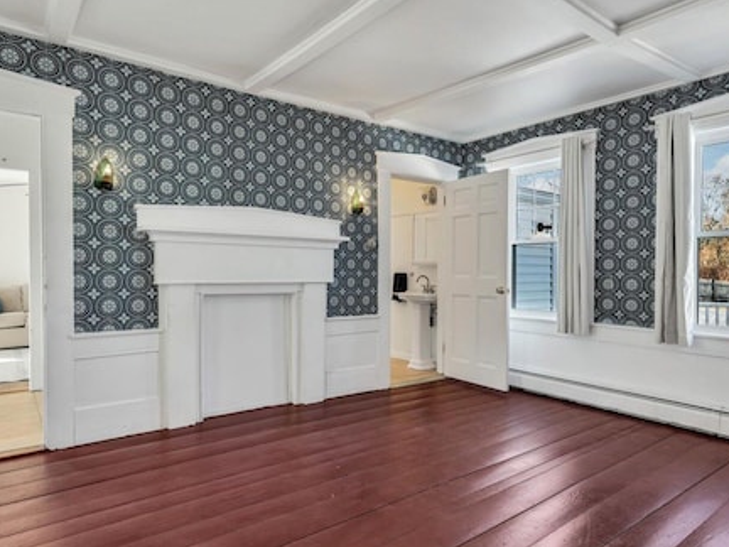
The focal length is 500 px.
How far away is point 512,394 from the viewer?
4.74 metres

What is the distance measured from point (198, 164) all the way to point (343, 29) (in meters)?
1.49

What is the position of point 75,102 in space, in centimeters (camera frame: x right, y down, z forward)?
(-189, -112, 320)

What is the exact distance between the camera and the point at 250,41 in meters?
3.23

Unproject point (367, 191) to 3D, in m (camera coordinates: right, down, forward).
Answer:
(0.02, -0.78, 4.76)

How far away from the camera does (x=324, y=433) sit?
11.5 feet

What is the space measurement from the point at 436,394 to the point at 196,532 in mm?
2865

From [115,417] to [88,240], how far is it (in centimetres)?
122

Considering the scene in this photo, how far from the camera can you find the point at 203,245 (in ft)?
12.0

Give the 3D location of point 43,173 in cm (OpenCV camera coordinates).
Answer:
(-204, -63, 309)

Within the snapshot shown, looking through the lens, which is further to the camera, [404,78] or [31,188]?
[31,188]

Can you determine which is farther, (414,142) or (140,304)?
(414,142)

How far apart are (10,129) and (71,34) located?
9.12 feet

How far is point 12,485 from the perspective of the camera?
2588mm

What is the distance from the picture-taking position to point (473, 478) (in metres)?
2.80

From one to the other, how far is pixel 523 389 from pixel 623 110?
104 inches

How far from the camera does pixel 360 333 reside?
467 centimetres

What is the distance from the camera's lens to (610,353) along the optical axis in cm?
436

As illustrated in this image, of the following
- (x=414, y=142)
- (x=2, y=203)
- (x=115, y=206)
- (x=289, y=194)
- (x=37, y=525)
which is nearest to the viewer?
(x=37, y=525)

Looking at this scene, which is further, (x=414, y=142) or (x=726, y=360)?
(x=414, y=142)

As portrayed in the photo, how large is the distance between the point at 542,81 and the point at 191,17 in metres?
2.61

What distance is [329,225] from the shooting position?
14.3ft

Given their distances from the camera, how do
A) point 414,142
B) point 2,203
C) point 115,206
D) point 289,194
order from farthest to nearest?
point 2,203, point 414,142, point 289,194, point 115,206
